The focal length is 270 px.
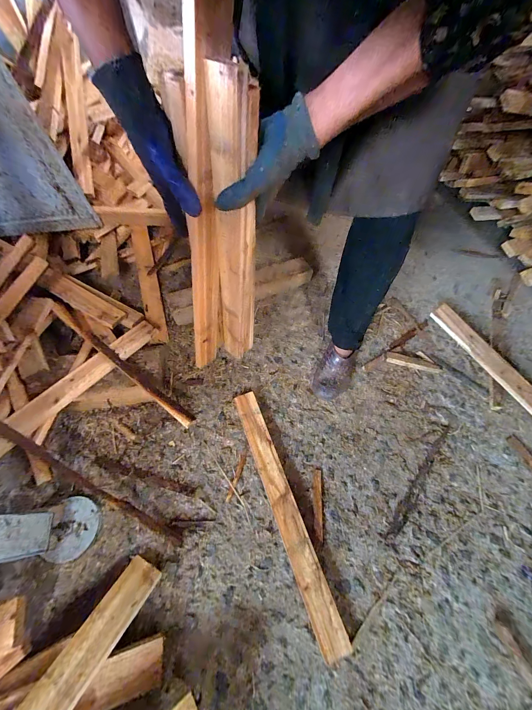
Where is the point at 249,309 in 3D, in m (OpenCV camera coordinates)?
(-0.035, -0.095, 0.562)

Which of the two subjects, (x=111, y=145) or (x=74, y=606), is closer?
(x=74, y=606)

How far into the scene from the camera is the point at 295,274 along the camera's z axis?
82.9 cm

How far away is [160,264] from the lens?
852 mm

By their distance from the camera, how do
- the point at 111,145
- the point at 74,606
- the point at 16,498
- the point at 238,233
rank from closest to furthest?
the point at 238,233 < the point at 74,606 < the point at 16,498 < the point at 111,145

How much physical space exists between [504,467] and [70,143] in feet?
4.552

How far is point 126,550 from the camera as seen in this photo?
1.718 feet

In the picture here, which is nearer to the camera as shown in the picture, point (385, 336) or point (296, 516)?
point (296, 516)

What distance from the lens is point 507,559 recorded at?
0.543 metres

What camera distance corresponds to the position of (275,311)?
0.824 metres

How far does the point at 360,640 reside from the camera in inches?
18.45

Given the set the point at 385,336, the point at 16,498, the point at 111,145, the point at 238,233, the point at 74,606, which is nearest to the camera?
the point at 238,233

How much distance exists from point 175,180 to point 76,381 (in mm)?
478

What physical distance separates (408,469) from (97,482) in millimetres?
700

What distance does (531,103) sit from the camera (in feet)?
1.949

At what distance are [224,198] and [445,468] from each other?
28.34 inches

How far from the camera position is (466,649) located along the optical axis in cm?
46.4

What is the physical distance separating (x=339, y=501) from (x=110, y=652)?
45.9 cm

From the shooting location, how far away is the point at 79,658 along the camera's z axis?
0.397m

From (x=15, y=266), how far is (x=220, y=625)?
0.824 m

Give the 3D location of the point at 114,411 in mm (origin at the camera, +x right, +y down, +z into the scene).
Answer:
(-365, 137, 642)

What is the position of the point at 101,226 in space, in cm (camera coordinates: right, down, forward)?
(-49.6, -38.7, 80.3)

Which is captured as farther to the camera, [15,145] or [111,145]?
[111,145]
